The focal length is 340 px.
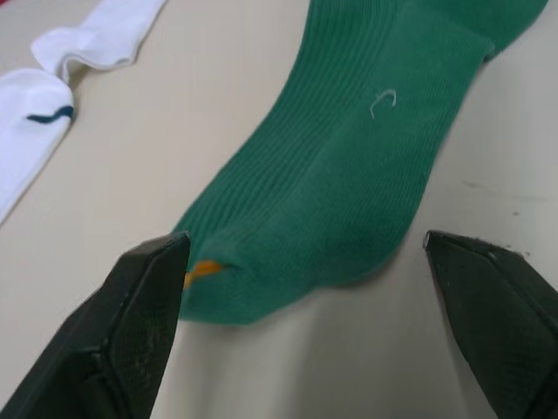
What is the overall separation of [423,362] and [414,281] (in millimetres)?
22

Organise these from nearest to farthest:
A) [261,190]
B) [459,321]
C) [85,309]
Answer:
[85,309] → [459,321] → [261,190]

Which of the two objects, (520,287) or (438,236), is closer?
(520,287)

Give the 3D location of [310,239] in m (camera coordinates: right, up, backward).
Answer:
(0.009, -0.010, -0.100)

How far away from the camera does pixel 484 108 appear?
11.6 centimetres

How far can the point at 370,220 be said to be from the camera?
10.2 centimetres

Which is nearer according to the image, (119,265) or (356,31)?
(119,265)

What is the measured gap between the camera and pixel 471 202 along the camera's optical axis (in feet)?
0.34

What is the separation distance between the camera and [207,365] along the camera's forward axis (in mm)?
107

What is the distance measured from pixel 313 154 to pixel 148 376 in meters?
0.08

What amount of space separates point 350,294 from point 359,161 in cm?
4.2

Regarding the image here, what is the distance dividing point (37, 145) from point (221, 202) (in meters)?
0.18

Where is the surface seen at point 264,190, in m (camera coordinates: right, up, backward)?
(-0.005, 0.005, -0.117)

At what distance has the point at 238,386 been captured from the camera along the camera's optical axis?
10.2cm

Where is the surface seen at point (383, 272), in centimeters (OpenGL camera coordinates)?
(3.1, -2.0, -10.2)

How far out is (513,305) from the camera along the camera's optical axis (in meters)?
0.06

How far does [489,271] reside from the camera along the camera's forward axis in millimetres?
71

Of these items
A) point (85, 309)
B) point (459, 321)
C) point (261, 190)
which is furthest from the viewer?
point (261, 190)

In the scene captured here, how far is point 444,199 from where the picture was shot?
0.11 m

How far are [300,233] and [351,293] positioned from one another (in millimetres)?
24

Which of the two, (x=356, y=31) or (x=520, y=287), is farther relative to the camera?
(x=356, y=31)

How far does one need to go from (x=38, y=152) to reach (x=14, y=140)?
3.1 cm

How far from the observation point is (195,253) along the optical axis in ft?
0.36
